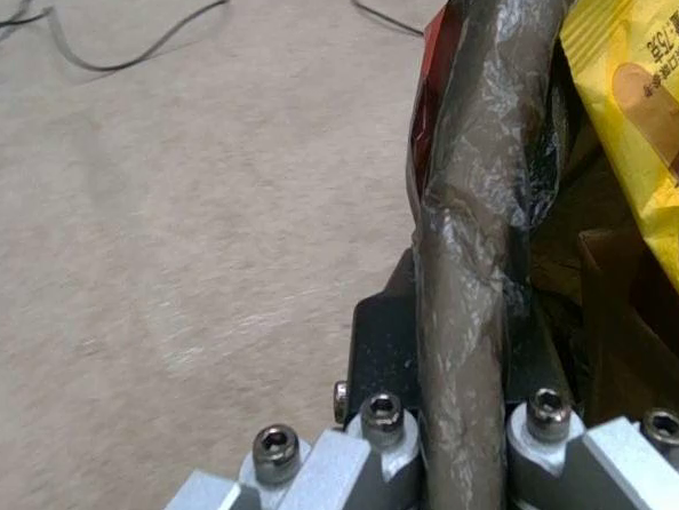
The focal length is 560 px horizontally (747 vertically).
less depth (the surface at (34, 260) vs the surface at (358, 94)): surface at (34, 260)
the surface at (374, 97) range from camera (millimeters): 898
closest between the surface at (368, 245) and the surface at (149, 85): surface at (368, 245)
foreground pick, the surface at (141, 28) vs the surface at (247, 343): surface at (247, 343)
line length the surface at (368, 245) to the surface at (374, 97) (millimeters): 283
